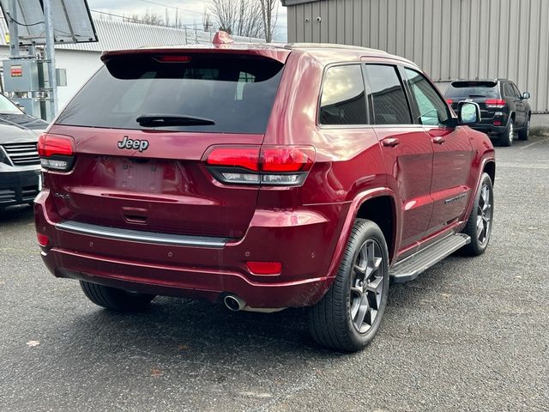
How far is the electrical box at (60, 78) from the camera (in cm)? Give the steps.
Opposite edges: (60, 68), (62, 86)
True span ≈ 36.1 cm
Span in the image = √((62 - 60)² + (86 - 68)²) = 18 px
Focal length ≈ 660 px
Depth = focal length × true span / span in the image = 660 × 36.1 / 18 = 1323.7 cm
